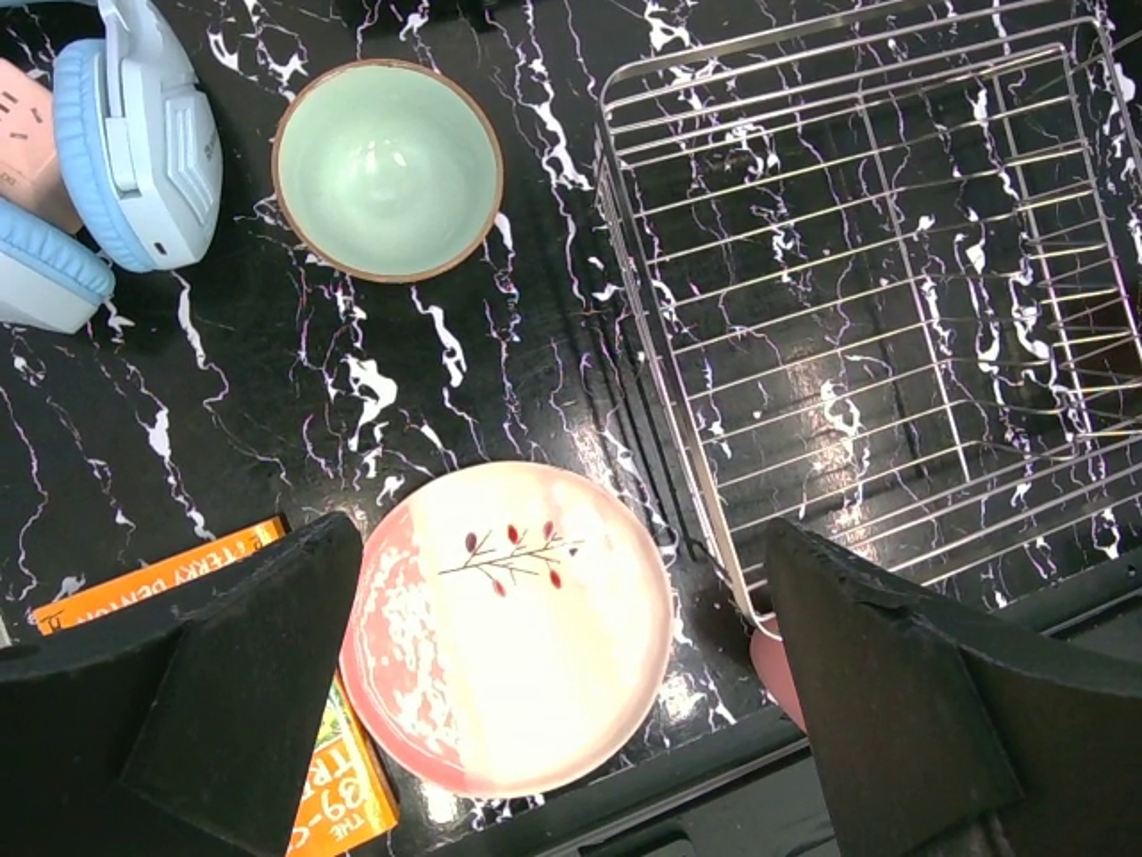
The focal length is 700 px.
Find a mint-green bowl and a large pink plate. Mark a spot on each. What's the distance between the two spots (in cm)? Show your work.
Mint-green bowl: pixel (386, 152), depth ≈ 39.7 cm
Large pink plate: pixel (505, 652), depth ≈ 43.8 cm
Difference across the image ≈ 30.6 cm
Depth difference = 43.8 - 39.7 = 4.1 cm
Straight-line distance = sqrt(difference across the image^2 + depth difference^2) = sqrt(30.6^2 + 4.1^2) = 30.9 cm
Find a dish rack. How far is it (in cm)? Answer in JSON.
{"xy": [866, 206], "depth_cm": 49.3}
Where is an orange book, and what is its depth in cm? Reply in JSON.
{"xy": [347, 807], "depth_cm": 40.4}
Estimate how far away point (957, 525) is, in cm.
50.7
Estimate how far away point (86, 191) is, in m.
0.318
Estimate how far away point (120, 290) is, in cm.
40.3
